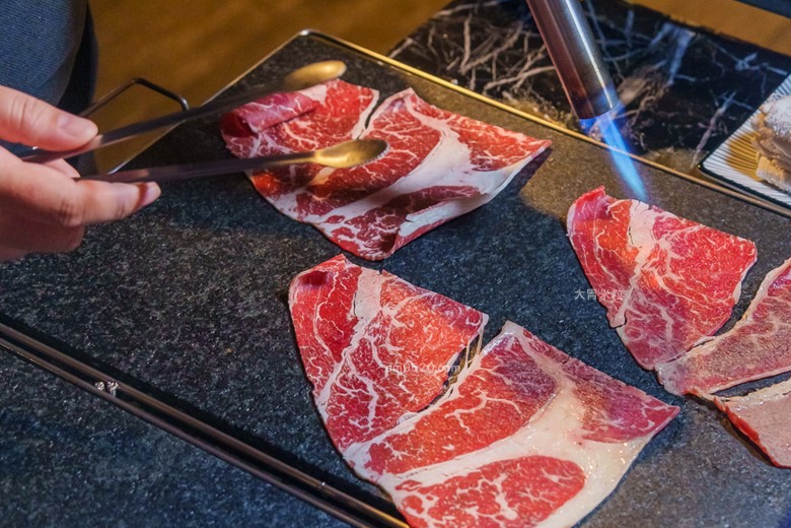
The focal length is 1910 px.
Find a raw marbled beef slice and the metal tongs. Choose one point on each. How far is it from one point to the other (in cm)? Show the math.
Raw marbled beef slice: pixel (512, 448), depth ≈ 95.4 cm
Metal tongs: pixel (231, 165), depth ≈ 97.8 cm
Gap across the image ≈ 20.2 cm
Depth gap = 97.8 - 95.4 = 2.4 cm
Straight-line distance = √(gap across the image² + depth gap²) = √(20.2² + 2.4²) = 20.3 cm
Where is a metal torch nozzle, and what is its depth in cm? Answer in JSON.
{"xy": [566, 35], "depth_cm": 97.3}
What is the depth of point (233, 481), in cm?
93.9
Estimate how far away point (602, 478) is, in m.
0.934
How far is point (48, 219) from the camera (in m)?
0.930
